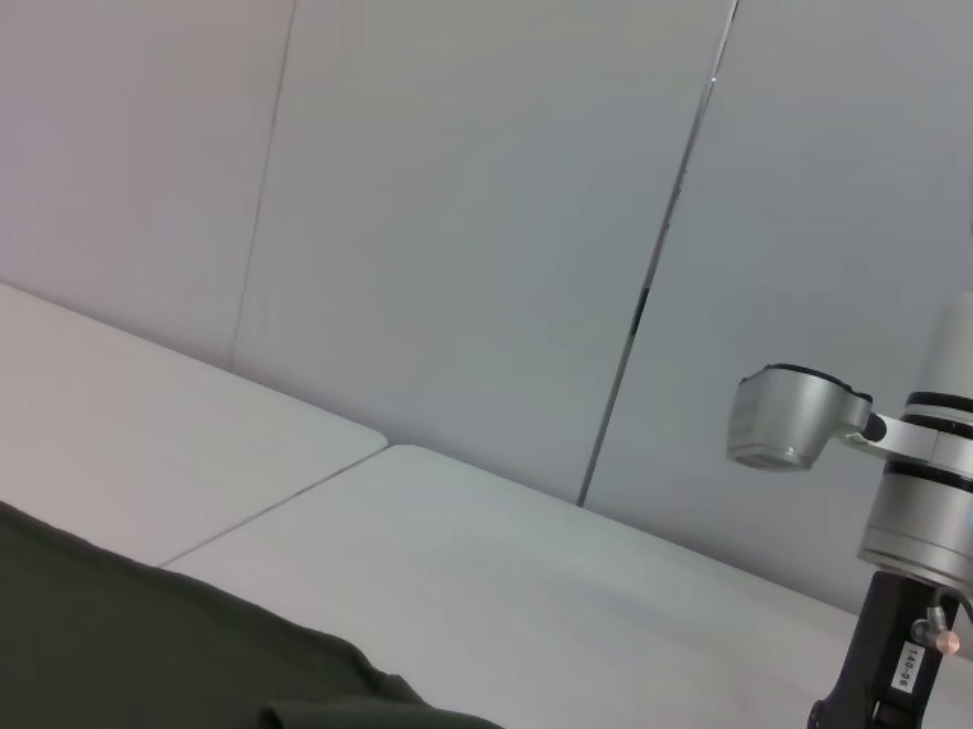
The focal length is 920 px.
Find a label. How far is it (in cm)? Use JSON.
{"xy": [909, 659], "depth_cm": 44.1}
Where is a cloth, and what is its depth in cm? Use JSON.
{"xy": [113, 641], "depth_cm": 49.1}
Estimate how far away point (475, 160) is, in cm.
82.0
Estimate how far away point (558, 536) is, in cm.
76.1
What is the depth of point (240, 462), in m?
0.745
